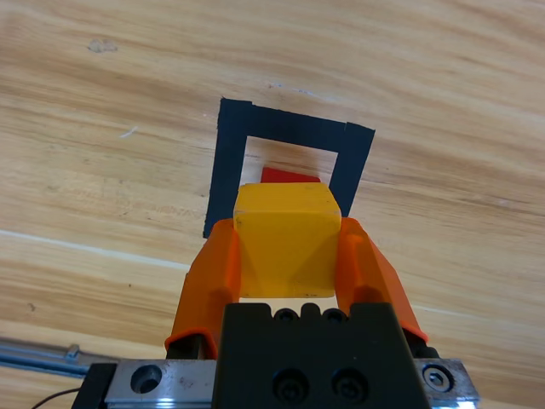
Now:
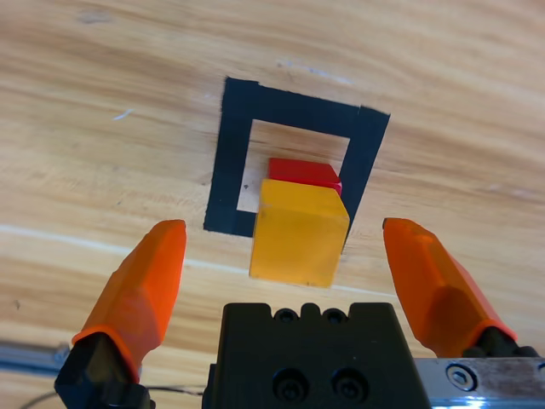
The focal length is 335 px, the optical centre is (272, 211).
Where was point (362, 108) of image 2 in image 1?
[348, 124]
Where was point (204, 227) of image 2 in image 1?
[204, 236]
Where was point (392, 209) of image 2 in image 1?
[381, 218]
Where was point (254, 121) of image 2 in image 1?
[248, 137]
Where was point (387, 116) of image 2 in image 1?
[372, 131]
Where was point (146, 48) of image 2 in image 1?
[148, 73]
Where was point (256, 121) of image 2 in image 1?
[250, 137]
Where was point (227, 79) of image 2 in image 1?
[222, 100]
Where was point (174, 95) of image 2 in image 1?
[174, 115]
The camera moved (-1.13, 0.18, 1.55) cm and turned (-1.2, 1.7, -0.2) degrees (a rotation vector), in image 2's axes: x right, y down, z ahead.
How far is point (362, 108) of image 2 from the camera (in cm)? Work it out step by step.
Match in image 1: (348, 124)
Lens distortion: small
Corrected for the turn = (348, 124) rotated by (1.2, -1.7, 0.2) degrees = (338, 117)
Parallax in x = 338 − 362 = -24 px
Pixels from centre = 338 − 272 = 66 px
Depth = (focal length × move right − pixels from centre × move ahead) / parallax = (335 × (-1.13) − 66 × 1.55) / (-24) = (-378.55 − 102.3) / (-24) = -480.85 / (-24) = 20.0 cm
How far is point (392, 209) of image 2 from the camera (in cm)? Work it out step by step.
Match in image 1: (381, 218)
Lens distortion: small
Corrected for the turn = (381, 218) rotated by (1.2, -1.7, 0.2) degrees = (370, 211)
Parallax in x = 370 − 392 = -22 px
Pixels from centre = 370 − 272 = 98 px
Depth = (focal length × move right − pixels from centre × move ahead) / parallax = (335 × (-1.13) − 98 × 1.55) / (-22) = (-378.55 − 151.9) / (-22) = -530.45 / (-22) = 24.1 cm
